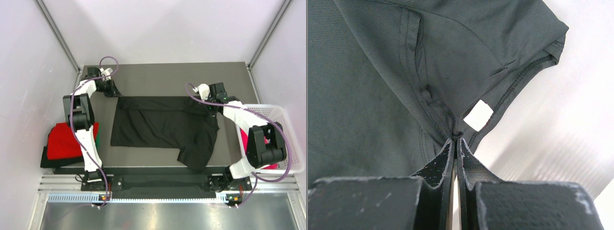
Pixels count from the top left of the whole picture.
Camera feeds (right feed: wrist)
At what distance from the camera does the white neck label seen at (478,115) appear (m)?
0.215 m

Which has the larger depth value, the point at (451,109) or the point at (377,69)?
The point at (451,109)

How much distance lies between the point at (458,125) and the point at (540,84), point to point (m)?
0.111 m

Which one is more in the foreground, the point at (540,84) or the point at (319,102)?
The point at (319,102)

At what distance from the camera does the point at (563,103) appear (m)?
0.241 m

